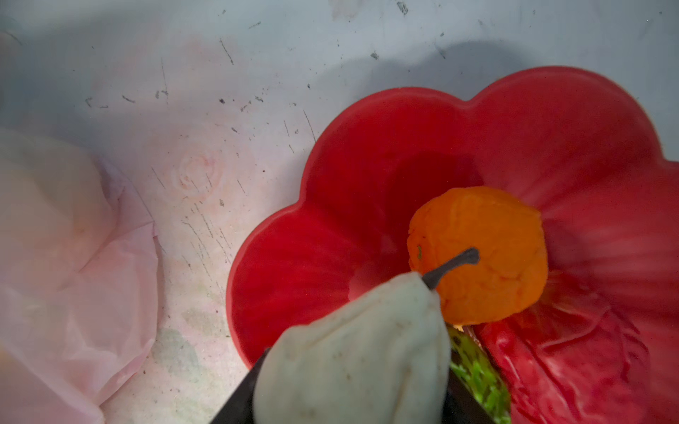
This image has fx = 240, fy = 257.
Prompt: Give the depth of pixel x=511, y=71 relative to the camera.
A) 74 mm
B) 153 mm
Response: B

Prompt: Is the camera more than 300 mm away from pixel x=95, y=89?
A) No
B) Yes
Response: A

Prompt: Estimate the depth separation of pixel x=199, y=123 relative to pixel x=274, y=390.
A) 74 mm
B) 105 mm
Response: B

Prompt: Are the camera and pixel x=482, y=269 more than 200 mm apart?
A) Yes
B) No
Response: B

Prompt: In this picture, how far from the camera is pixel x=146, y=195?
A) 100 mm
B) 175 mm
Response: B

